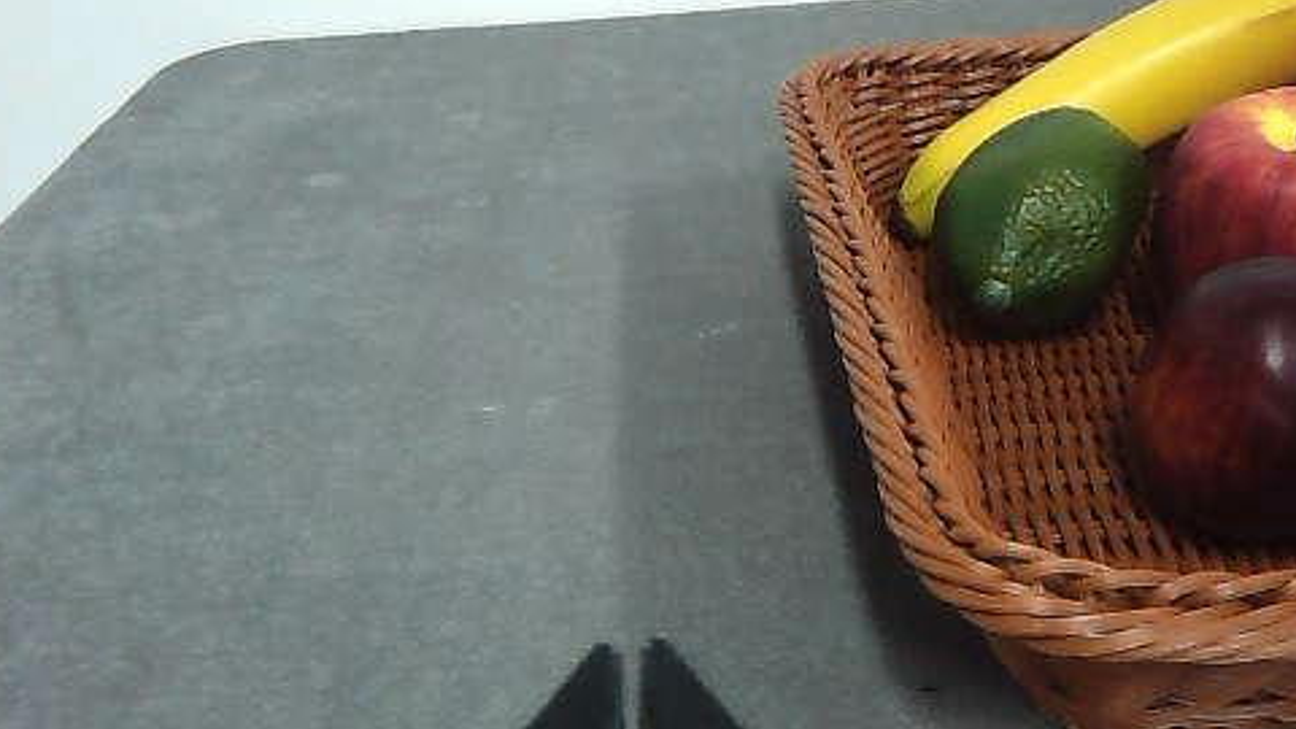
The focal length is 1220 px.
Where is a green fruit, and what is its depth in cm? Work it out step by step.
Pixel: (1040, 209)
Edge pixels: (974, 315), (1103, 122)
Apparent size = √((1103 - 974)² + (315 - 122)²) = 232 px
True size ≈ 7.0 cm
Distance from the camera = focal length · true size / apparent size = 1220 · 7.0 / 232 = 36.8 cm
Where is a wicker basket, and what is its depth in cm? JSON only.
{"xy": [1138, 627], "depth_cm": 20.4}
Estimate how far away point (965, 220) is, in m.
0.350
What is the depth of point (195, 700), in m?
0.281
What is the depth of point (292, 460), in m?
0.357
